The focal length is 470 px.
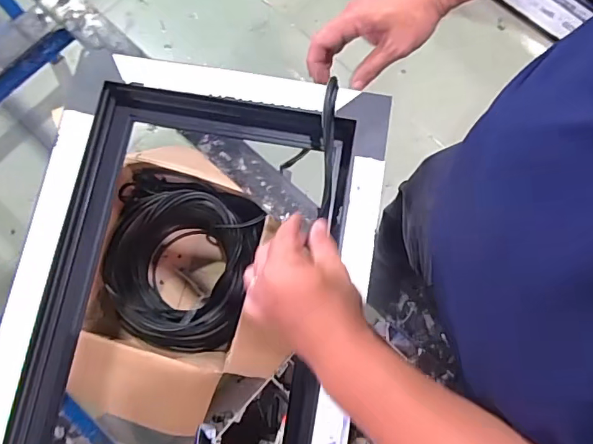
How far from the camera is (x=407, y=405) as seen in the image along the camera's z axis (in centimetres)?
31.9

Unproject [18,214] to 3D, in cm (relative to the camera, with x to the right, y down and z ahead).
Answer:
(-82.2, -2.3, 138.2)

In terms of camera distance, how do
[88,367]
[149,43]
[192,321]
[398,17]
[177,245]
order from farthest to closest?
[149,43]
[177,245]
[192,321]
[88,367]
[398,17]

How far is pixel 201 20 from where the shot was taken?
151.7 centimetres

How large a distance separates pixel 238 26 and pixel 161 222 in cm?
70.6

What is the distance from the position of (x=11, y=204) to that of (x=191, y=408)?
0.809m

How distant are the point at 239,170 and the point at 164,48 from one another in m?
1.112

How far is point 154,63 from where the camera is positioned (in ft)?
1.664

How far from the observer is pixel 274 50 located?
4.960 ft

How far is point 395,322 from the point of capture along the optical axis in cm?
50.0

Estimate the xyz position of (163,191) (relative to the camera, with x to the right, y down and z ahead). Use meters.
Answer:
(-0.359, -0.083, 1.263)

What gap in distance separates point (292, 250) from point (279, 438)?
23.9cm

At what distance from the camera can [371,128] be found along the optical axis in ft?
1.597

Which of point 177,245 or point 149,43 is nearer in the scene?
point 177,245

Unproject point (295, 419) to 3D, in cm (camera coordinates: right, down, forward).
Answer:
(-0.1, 20.5, 48.4)

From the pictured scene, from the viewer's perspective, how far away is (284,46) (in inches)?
59.55

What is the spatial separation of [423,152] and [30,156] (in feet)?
3.883

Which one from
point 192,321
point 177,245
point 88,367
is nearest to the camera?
point 88,367

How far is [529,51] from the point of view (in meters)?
1.530

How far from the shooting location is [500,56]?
152.6 centimetres

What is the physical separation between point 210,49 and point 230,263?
0.739m

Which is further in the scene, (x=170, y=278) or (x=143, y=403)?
(x=170, y=278)

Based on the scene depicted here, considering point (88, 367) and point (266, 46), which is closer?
point (88, 367)
